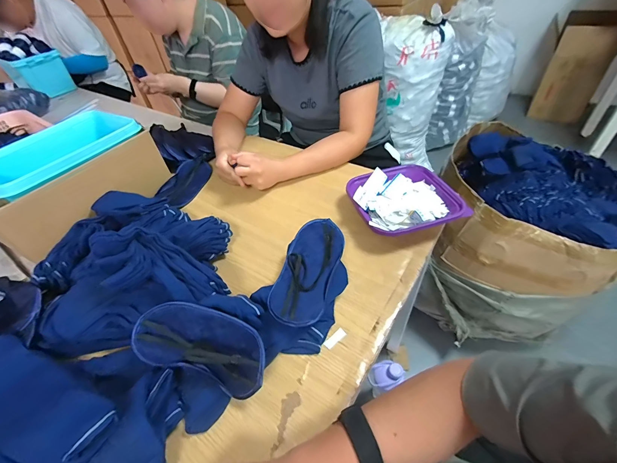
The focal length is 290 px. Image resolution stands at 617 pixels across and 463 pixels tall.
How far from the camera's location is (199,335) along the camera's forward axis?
386 millimetres

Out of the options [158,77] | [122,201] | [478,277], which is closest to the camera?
[122,201]

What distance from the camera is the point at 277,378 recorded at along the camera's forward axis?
1.275ft

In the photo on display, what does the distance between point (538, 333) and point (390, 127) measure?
3.895 feet

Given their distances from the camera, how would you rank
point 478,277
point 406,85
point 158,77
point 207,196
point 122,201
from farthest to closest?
point 406,85, point 158,77, point 478,277, point 207,196, point 122,201

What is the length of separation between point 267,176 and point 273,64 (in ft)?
1.15

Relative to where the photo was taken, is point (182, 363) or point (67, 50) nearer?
point (182, 363)

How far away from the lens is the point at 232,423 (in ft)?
1.18

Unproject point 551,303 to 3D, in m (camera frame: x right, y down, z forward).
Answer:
(0.753, 0.223, 0.901)

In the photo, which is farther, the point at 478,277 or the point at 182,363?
the point at 478,277

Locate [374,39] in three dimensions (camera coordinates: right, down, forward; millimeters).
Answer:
(149, -431, 653)

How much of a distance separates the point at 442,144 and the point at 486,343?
1.37 m

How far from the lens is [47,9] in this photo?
1.50m

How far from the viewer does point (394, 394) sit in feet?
0.98

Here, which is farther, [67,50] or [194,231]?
[67,50]

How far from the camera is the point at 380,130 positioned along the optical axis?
93.2 centimetres

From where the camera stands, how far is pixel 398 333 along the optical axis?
1109 mm

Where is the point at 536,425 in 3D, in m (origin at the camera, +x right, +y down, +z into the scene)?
(0.180, 0.153, 0.230)

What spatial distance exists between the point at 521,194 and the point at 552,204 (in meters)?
0.09

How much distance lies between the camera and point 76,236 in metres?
0.52

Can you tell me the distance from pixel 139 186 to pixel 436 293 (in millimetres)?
982

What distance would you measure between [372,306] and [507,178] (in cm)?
88.3

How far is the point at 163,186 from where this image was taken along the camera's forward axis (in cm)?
70.6
